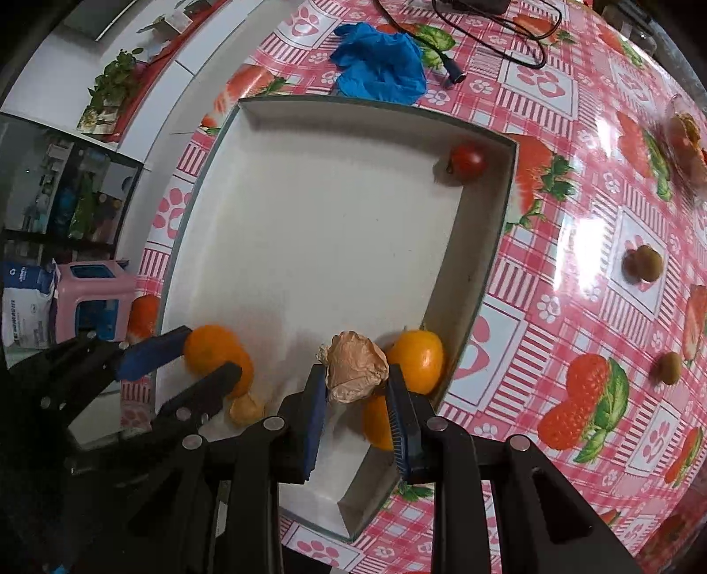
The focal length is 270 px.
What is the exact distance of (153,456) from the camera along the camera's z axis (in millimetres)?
72

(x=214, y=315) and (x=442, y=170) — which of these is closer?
(x=442, y=170)

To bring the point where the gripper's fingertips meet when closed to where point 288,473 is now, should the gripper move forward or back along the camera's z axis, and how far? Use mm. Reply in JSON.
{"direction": "back", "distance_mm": 64}

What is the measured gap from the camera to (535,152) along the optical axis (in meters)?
0.144

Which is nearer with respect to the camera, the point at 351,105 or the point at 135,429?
the point at 351,105

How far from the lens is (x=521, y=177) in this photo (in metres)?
0.148

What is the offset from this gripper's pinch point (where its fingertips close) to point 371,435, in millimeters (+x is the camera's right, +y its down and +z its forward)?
(9, 41, 13)

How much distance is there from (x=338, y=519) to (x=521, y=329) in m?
0.194

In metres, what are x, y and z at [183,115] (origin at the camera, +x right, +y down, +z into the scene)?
(-0.842, -0.913, 0.914)

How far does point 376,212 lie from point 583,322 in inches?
6.37

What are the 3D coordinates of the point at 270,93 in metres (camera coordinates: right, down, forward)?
(-0.079, -0.194, 0.192)

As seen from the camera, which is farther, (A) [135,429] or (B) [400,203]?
(A) [135,429]

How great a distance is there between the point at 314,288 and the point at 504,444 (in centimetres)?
14.4

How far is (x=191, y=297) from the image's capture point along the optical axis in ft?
0.673

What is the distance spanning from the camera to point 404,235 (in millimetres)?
165

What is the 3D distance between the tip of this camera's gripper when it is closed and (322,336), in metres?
0.055

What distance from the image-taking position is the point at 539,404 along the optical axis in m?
0.143

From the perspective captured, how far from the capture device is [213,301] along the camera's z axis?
0.660 ft

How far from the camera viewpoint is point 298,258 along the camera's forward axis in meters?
0.182

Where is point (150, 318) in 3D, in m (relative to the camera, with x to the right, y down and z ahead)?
(-0.195, 0.018, 0.207)

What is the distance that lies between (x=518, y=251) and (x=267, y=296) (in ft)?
0.571

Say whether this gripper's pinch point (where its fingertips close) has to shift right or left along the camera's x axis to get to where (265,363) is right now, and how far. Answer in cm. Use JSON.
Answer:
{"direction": "left", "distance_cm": 6.6}

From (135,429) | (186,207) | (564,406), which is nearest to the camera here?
(564,406)

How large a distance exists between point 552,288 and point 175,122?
155.8cm

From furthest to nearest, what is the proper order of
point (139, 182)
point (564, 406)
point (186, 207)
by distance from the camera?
point (139, 182) > point (186, 207) > point (564, 406)

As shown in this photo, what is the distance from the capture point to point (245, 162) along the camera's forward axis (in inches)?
7.72

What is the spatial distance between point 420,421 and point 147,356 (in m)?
0.142
